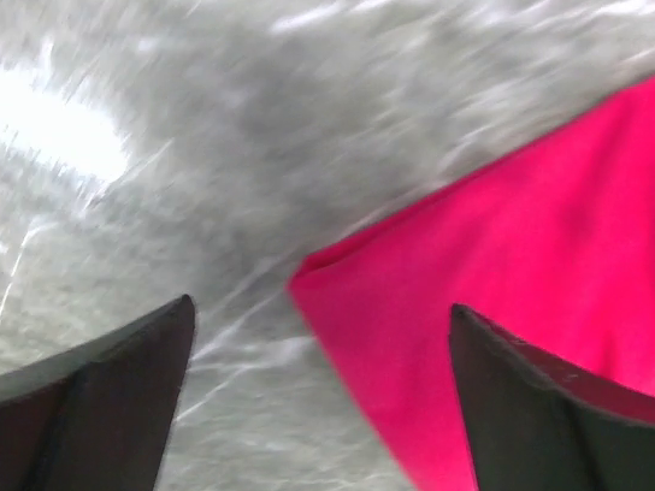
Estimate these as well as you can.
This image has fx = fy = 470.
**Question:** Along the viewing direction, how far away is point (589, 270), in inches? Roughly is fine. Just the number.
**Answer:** 8

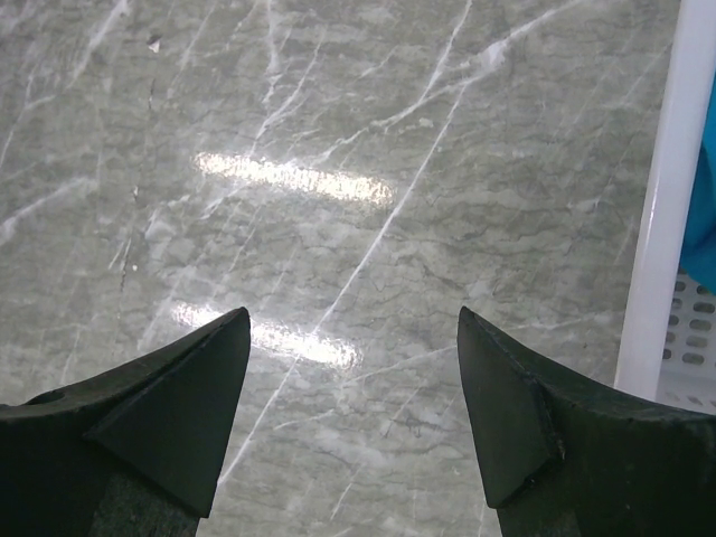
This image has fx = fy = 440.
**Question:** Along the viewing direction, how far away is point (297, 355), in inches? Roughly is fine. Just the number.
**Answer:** 12

